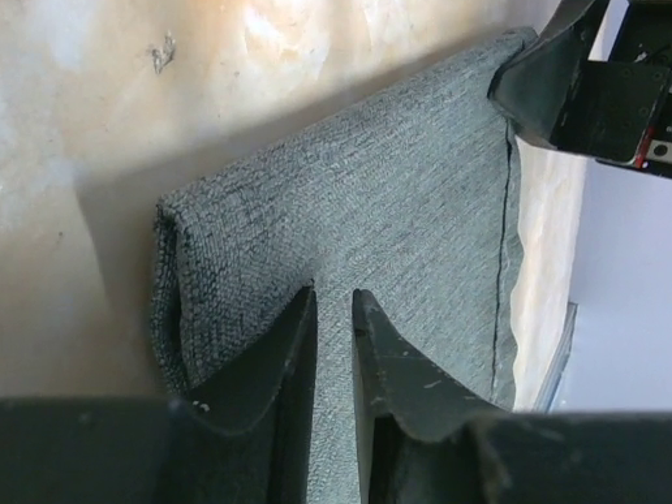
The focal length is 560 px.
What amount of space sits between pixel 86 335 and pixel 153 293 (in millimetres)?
14

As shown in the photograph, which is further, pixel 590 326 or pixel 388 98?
pixel 590 326

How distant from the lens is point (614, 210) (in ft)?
2.196

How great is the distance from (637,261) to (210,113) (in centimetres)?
70.4

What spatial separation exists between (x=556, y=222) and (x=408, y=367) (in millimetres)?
451

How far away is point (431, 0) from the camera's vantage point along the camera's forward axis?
0.616ft

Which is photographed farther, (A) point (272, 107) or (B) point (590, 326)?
(B) point (590, 326)

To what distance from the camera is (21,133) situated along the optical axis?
0.079 metres

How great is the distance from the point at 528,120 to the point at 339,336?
15.8 cm

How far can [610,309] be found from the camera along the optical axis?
29.46 inches

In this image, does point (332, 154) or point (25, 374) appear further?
point (332, 154)

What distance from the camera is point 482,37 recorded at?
0.239m

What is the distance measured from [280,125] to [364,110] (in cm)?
3.7

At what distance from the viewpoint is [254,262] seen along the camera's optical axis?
12.3 centimetres

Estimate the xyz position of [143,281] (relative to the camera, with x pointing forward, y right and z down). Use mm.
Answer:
(105, -36, 6)

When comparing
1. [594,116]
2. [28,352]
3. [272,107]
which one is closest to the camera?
[28,352]

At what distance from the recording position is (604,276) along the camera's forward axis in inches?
28.49

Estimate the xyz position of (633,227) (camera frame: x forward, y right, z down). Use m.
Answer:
(0.670, 0.355, -0.030)

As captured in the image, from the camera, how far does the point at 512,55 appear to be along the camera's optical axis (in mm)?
253

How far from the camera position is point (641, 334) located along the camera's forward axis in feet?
2.428

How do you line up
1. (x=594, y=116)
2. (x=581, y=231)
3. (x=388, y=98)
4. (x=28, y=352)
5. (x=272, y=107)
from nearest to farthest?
(x=28, y=352)
(x=272, y=107)
(x=388, y=98)
(x=594, y=116)
(x=581, y=231)

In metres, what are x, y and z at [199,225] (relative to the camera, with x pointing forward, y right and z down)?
(0.106, -0.026, -0.005)

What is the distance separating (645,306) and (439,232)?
0.609 m
